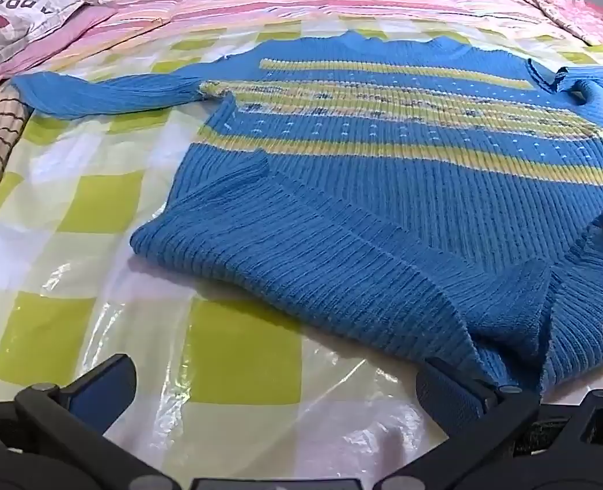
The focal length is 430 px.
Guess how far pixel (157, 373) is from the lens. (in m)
0.18 metres

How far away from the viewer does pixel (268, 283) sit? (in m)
0.20 metres

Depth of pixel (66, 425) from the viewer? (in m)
0.07 metres

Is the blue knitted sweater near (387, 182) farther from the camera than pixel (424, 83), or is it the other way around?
pixel (424, 83)

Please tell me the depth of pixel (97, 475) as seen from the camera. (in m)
0.06 metres

